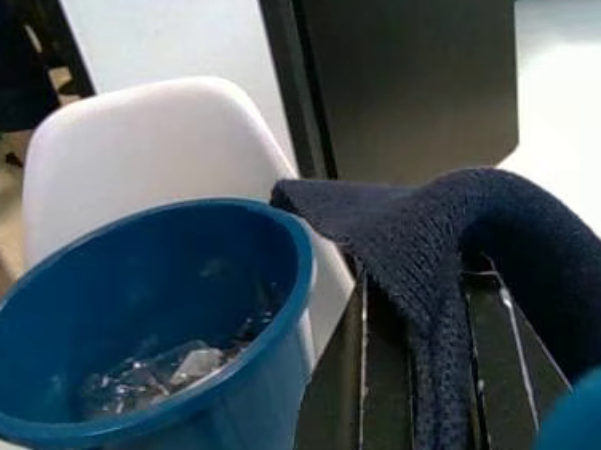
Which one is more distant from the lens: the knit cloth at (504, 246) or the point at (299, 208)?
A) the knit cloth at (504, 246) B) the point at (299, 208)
B
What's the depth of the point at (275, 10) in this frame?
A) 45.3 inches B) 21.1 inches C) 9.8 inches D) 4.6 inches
A
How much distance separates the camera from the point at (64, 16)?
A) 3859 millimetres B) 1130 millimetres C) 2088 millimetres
B
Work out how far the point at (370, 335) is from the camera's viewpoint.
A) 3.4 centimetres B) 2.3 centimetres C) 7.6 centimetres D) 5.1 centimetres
C
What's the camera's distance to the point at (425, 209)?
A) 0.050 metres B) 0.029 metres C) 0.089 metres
C
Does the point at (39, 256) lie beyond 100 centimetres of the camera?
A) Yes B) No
B
